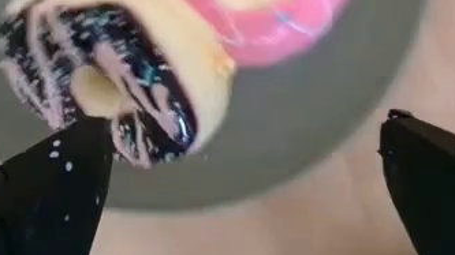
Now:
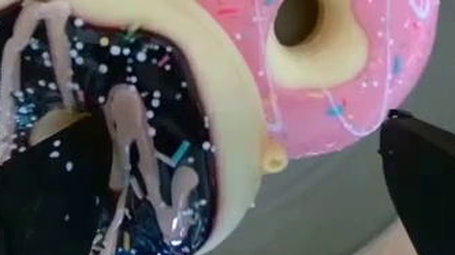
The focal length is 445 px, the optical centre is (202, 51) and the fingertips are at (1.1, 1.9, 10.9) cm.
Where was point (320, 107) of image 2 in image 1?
[270, 19]
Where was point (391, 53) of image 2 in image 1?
out of view
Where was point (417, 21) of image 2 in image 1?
out of view
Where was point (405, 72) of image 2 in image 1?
out of view
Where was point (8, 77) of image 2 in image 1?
[39, 54]
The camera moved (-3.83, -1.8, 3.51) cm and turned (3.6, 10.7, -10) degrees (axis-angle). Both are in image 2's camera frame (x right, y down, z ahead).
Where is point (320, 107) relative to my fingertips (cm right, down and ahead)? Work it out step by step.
Same point in image 1: (270, 19)
Lens distortion: small
Corrected for the turn = (270, 19) rotated by (-3.6, -10.7, 10) degrees = (189, 52)
Parallax in x = 189 - 320 = -131 px
Pixels from centre = 189 - 202 = -13 px
Depth = (focal length · move right - pixels from centre · move ahead) / parallax = (445 · (-3.83) - (-13) · 3.51) / (-131) = (-1704.35 - (-45.63)) / (-131) = -1658.72 / (-131) = 12.7 cm
Right of the camera = (x - centre x) · depth / focal length = (320 - 202) · 12.7 / 445 = 3.4 cm
Down from the camera = (y - centre y) · depth / focal length = (107 - 51) · 12.7 / 445 = 1.6 cm
Offset = (right, down, depth) - fingertips = (3.4, 1.6, 12.7) - (1.1, 1.9, 10.9) = (2.3, -0.3, 1.8) cm
Between the fingers? no
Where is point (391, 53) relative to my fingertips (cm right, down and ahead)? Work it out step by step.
Same point in image 1: out of view, so can't triangulate
Estimated depth ≈ 13.0 cm
Right of the camera = (x - centre x) · depth / focal length = (391 - 202) · 13.0 / 445 = 5.5 cm
Down from the camera = (y - centre y) · depth / focal length = (53 - 51) · 13.0 / 445 = 0.1 cm
Offset = (right, down, depth) - fingertips = (5.5, 0.1, 13.0) - (1.1, 1.9, 10.9) = (4.4, -1.8, 2.1) cm
Between the fingers? no
